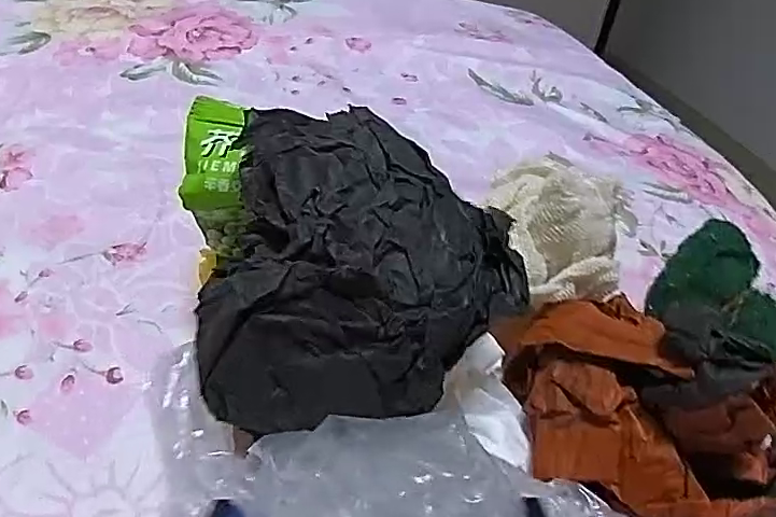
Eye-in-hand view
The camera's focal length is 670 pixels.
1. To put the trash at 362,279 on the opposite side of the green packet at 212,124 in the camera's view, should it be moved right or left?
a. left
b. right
a. left
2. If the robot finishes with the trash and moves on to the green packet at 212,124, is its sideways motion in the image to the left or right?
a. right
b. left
b. left
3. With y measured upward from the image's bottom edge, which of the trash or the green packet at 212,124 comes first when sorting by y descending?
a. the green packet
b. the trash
a. the green packet
